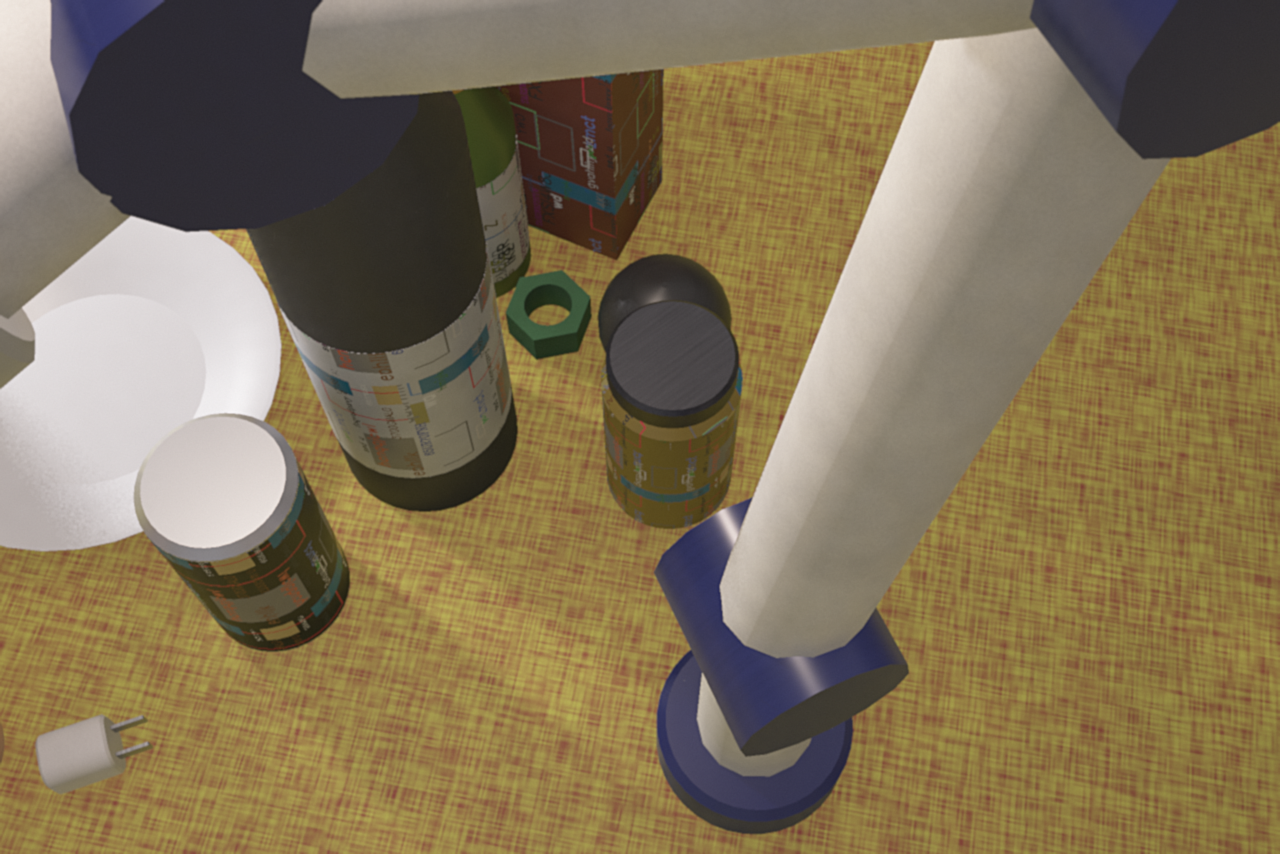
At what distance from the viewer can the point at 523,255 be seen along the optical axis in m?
0.74

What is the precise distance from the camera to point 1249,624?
669 mm

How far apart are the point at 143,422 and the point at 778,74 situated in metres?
0.40

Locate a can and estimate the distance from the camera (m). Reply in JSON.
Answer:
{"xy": [243, 530], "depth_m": 0.561}

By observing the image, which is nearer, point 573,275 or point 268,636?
point 268,636

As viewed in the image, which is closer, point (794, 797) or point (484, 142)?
point (794, 797)

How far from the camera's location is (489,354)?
615mm

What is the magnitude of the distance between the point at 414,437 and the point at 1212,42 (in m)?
0.46

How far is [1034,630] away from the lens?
26.29 inches

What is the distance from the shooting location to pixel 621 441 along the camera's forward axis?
622 mm

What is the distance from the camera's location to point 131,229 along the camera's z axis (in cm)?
75.3

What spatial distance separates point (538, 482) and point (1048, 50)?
1.610 ft

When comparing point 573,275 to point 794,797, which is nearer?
point 794,797

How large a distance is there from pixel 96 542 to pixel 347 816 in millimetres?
177

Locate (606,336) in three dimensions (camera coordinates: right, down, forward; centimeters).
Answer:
(-1.6, -4.4, 69.2)

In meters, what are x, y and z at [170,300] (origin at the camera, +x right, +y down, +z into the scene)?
(-0.247, -0.066, 0.747)

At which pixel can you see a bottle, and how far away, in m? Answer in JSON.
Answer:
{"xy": [403, 319], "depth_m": 0.542}

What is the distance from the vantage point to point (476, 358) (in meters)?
0.60

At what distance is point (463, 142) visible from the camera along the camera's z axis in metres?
0.51
